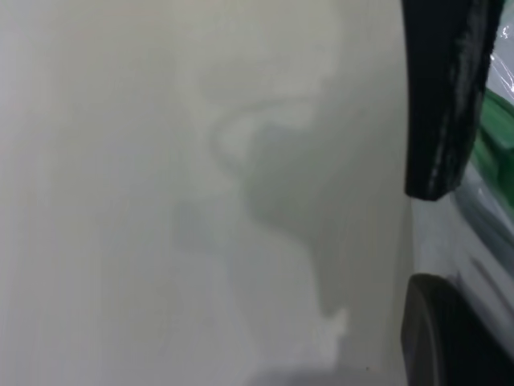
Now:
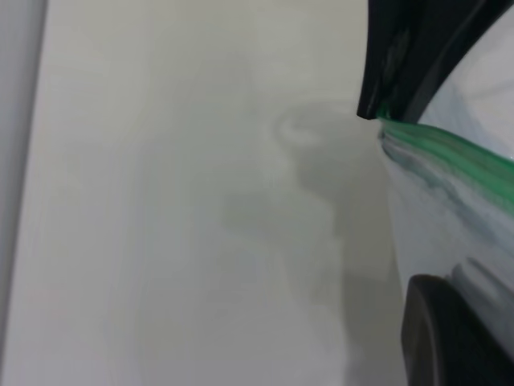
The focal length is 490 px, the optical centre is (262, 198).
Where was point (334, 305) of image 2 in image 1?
[260, 349]
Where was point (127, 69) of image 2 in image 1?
out of view
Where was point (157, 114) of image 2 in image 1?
[23, 97]
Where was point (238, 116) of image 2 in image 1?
[132, 97]
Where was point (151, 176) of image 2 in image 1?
[14, 181]
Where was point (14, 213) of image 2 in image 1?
out of view
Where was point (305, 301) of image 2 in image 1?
[222, 346]
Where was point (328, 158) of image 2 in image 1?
[250, 151]
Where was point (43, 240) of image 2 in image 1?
out of view
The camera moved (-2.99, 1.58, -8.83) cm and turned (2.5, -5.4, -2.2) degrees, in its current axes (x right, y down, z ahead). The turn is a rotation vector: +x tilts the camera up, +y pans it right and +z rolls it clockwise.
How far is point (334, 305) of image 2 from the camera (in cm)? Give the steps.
Same point in image 1: (260, 349)
Lens distortion: small
Corrected for the turn = (260, 349) rotated by (-2.5, 5.4, 2.2) degrees = (300, 374)
Disparity in y = 374 - 305 = 69 px
Pixels from centre = 374 - 198 = 176 px
Depth = (focal length * move down - pixels from centre * move ahead) / disparity = (490 * 1.58 - 176 * (-8.83)) / 69 = (774.2 - (-1554.08)) / 69 = 2328.28 / 69 = 33.7 cm
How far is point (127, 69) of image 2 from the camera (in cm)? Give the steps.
Same point in image 1: out of view, so can't triangulate
Depth by eye ~ 43.1 cm
